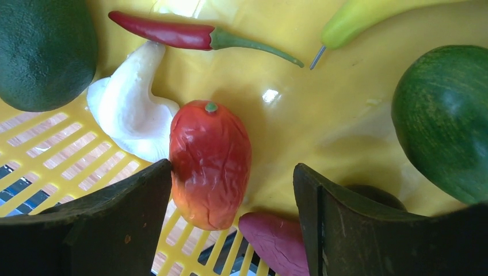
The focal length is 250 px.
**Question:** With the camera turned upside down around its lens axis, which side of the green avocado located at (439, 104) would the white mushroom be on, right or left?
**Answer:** right

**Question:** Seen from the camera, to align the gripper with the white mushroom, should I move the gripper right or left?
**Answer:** left

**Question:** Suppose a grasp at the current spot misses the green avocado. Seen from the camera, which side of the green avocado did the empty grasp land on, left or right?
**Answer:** left

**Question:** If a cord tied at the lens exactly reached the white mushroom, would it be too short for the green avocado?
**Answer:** no

